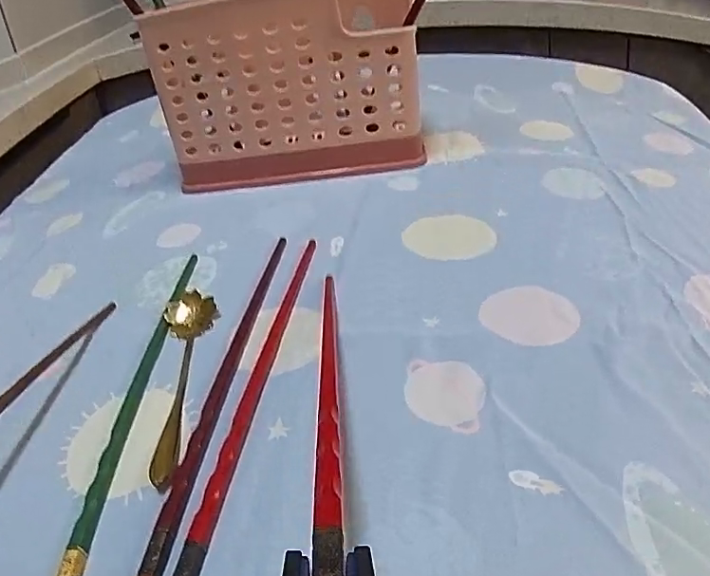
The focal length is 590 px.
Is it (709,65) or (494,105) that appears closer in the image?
(494,105)

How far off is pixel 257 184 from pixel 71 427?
0.236 m

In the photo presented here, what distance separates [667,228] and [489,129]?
0.615ft

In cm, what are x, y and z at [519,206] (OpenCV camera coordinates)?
(10.4, -5.5, 36.6)

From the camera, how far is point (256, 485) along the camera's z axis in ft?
0.703

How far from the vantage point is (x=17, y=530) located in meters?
0.205

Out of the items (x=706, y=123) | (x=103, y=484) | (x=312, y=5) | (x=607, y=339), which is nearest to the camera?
(x=103, y=484)

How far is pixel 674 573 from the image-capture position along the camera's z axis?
162mm

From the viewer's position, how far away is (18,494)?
0.728ft

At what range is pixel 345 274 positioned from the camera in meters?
0.322

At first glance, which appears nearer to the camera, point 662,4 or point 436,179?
point 436,179

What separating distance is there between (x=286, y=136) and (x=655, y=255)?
257 mm

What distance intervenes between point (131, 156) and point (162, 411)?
1.195 ft

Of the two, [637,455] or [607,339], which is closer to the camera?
[637,455]

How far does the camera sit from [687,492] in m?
0.187

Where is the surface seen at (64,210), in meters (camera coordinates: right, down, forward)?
(-0.246, -0.078, 0.463)

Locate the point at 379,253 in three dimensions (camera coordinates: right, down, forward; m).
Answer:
(0.014, -0.020, 0.335)

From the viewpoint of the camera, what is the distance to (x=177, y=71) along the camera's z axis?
38.5 centimetres

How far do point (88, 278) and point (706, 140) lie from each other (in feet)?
1.681

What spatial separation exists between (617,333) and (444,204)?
0.491ft

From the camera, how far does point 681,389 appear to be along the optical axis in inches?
9.04

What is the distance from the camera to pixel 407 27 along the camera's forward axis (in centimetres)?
37.3

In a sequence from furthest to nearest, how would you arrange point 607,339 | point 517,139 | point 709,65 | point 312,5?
point 709,65 > point 517,139 > point 312,5 > point 607,339
